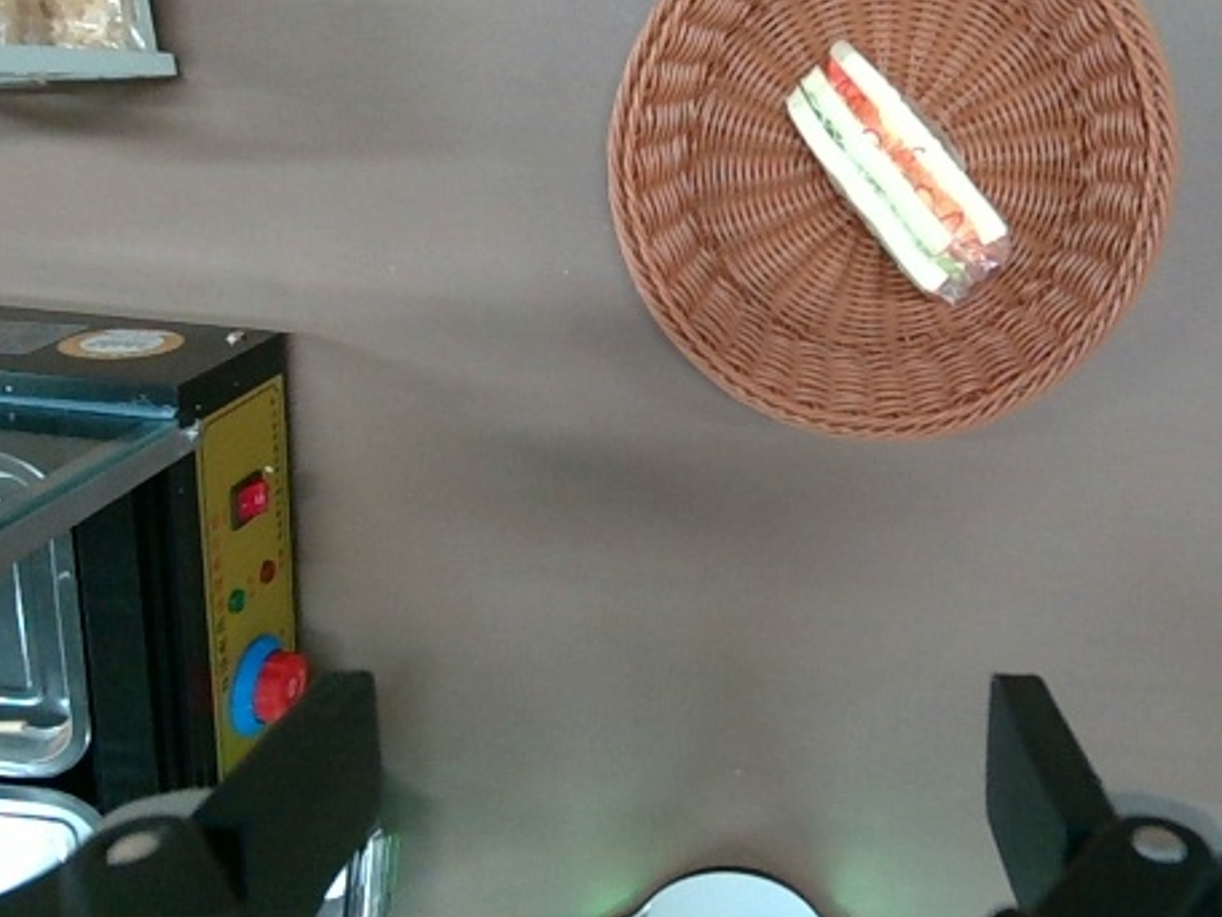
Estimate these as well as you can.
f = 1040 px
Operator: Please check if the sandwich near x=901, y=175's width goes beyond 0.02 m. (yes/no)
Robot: yes
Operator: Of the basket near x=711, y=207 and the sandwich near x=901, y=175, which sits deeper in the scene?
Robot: the basket
